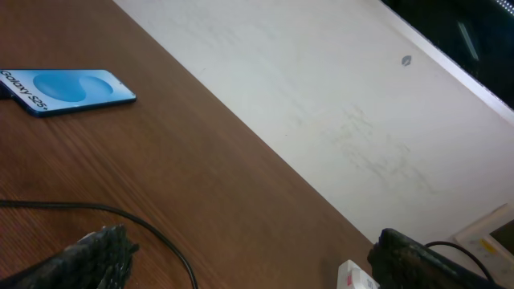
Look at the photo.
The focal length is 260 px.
[request] Which way is the socket located at (x=357, y=276), left or right of the gripper jaws?
[reply] That's right.
[request] Project the fingertip-to-socket located at (x=357, y=276) vector onto the approach axis: how long is it?
[reply] Approximately 182 mm.
[request] To line the tool tip up with the socket located at (x=357, y=276), do you move up or down in the image?
[reply] Shift down.
